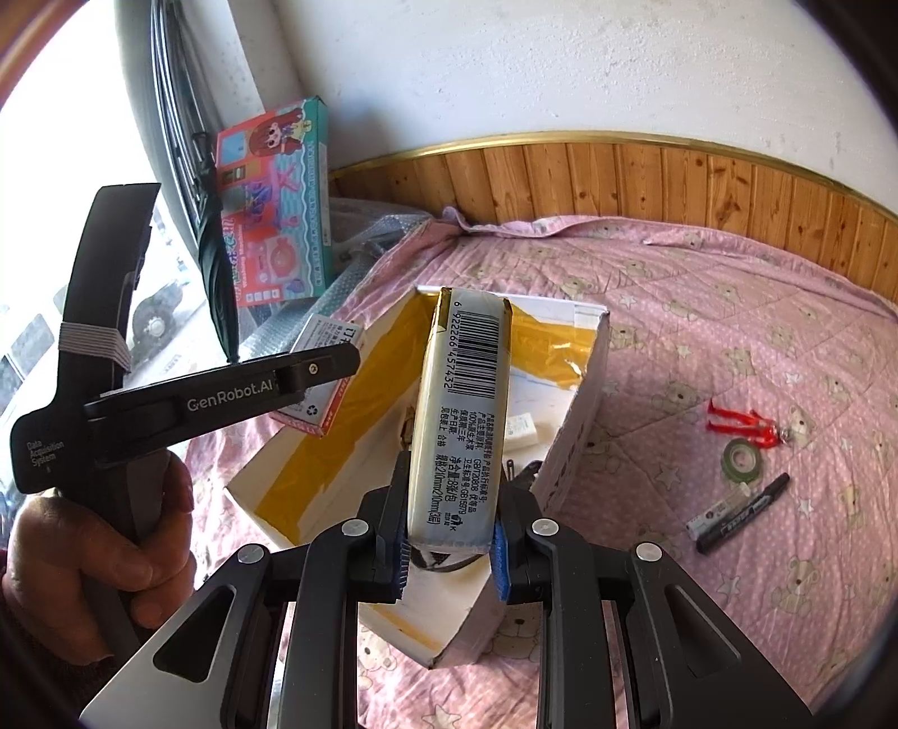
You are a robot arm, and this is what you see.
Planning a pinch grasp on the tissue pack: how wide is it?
0.023 m.
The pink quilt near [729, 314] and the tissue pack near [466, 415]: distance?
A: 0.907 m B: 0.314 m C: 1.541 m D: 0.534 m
D: 0.534 m
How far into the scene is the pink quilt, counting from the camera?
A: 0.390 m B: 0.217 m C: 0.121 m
A: 0.390 m
